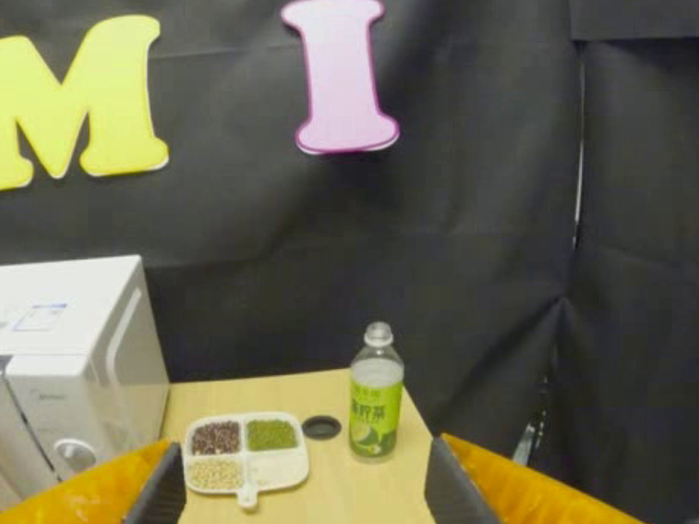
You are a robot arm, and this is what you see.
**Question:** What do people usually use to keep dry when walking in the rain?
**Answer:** An umbrella or raincoat

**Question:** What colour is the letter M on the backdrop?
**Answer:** Yellow

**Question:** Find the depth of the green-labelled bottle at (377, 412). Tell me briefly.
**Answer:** 53.6 centimetres or so.

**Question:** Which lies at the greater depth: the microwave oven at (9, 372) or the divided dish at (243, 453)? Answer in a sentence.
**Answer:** The divided dish is the farther one.

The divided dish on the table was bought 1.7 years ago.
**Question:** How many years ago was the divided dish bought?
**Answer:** The divided dish was bought 1.7 years ago.

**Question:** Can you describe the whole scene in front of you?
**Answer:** I see a light wooden table holding a white appliance, a divided dish with beans or grains, and a clear bottle with a label. Behind it hangs dark sheeting decorated with large letters. Parts of my orange gripper fingers show at the bottom corners.

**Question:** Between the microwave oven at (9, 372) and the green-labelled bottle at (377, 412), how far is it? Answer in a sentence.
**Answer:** The distance is about 39.2 centimetres.

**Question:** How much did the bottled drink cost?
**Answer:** I can't tell from the photo

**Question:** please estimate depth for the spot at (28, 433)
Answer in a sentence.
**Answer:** That's 36.3 centimetres.

